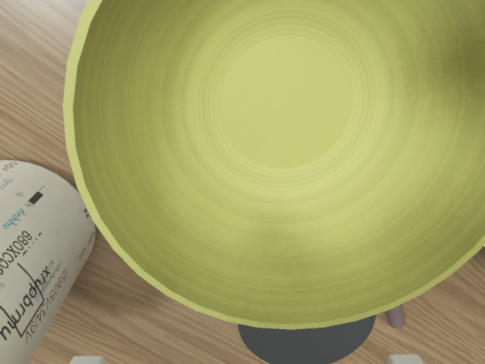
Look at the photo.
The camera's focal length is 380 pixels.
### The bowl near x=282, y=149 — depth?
~19.2 cm

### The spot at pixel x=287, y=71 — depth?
~17.6 cm

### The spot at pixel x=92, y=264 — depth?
~22.3 cm

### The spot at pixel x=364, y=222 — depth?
~18.6 cm

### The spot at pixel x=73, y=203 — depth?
~19.0 cm

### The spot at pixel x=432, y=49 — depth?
~15.4 cm

